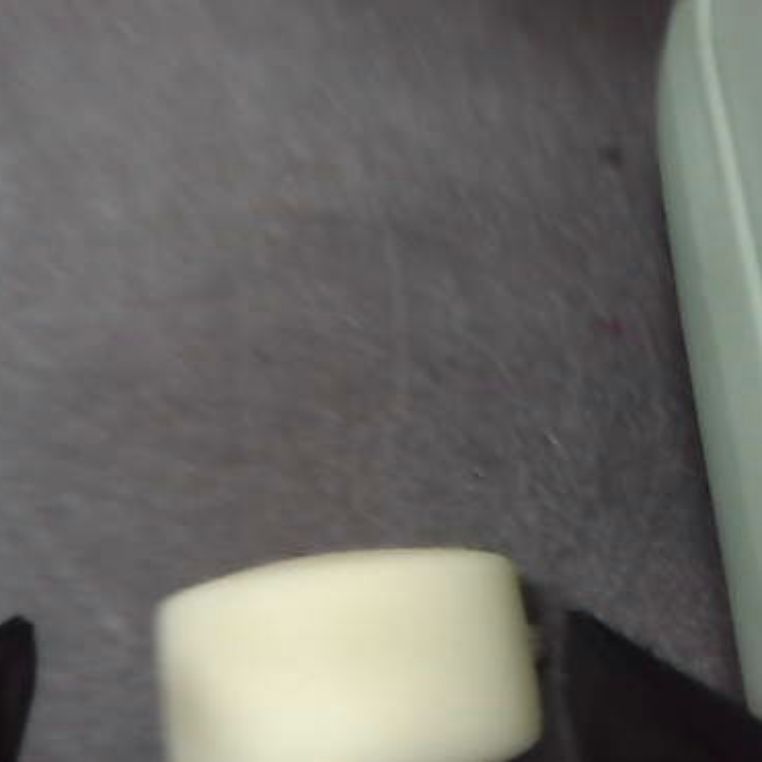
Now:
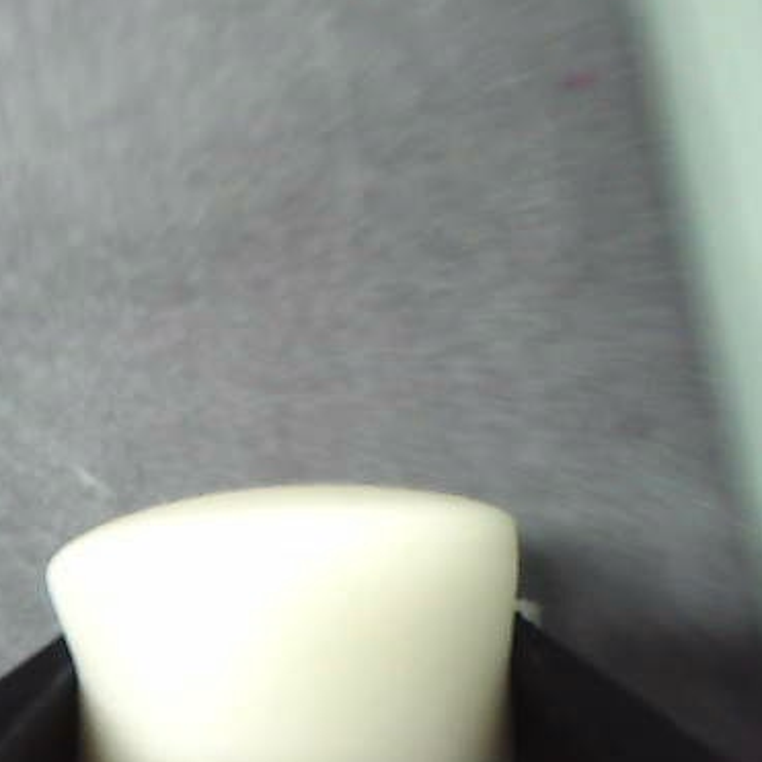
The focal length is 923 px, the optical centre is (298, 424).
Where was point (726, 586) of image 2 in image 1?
out of view
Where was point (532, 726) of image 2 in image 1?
on the gripper
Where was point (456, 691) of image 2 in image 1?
moved
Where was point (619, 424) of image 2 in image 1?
hidden
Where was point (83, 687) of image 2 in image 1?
on the gripper
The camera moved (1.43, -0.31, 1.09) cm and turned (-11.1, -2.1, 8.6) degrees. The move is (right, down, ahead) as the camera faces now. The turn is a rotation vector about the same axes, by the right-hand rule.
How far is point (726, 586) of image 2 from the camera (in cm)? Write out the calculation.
Match in image 1: out of view, so can't triangulate
Estimated depth ≈ 16.5 cm
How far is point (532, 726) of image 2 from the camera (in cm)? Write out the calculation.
Match in image 1: it moves with the camera, so can't triangulate
Estimated depth ≈ 10.4 cm
